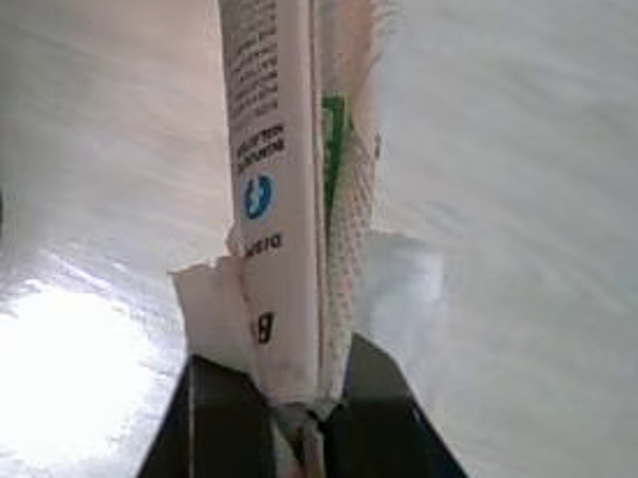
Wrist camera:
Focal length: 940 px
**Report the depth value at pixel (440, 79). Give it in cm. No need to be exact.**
That's 72 cm.

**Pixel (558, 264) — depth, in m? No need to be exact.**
I'd estimate 0.76 m.

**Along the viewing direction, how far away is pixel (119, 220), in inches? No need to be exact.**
Around 25 in.

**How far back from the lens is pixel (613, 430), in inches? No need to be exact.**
31 in or so.

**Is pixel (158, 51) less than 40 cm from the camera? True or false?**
false

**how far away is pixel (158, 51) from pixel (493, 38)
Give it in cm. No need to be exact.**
Straight line: 26 cm.

